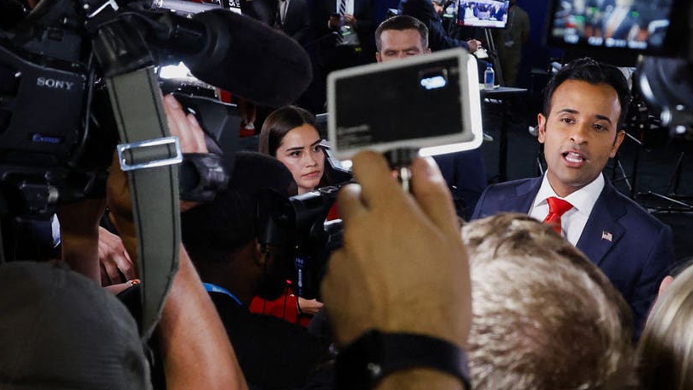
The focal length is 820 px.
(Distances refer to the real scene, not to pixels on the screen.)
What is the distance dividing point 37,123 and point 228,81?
0.27 m

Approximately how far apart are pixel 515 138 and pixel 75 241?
9061 millimetres

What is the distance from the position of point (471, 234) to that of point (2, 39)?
655 mm

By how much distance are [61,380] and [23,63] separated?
0.43m

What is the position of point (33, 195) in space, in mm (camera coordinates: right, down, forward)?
(-409, 2, 1114)

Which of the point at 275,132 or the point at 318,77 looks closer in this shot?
the point at 275,132

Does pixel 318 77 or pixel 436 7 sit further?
pixel 318 77

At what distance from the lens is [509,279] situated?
35.8 inches

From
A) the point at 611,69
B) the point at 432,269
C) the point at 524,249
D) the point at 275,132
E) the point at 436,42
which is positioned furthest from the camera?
the point at 436,42

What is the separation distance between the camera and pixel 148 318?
1114 millimetres

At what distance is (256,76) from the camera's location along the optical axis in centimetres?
125

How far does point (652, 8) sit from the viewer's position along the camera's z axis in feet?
2.53

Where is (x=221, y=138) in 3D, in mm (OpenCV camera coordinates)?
(-204, -93, 1367)

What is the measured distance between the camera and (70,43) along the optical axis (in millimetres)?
1132

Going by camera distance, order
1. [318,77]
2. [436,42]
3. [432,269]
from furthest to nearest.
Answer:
[318,77]
[436,42]
[432,269]

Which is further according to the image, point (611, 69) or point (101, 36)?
point (611, 69)

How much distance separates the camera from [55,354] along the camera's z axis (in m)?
0.85

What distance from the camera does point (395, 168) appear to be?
2.53 ft

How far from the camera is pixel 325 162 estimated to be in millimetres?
3396

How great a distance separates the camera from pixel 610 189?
2.44 m

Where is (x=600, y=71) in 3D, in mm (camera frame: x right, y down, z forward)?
(788, -382, 2501)

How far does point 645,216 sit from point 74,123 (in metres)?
1.72

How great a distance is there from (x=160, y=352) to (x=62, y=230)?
33cm
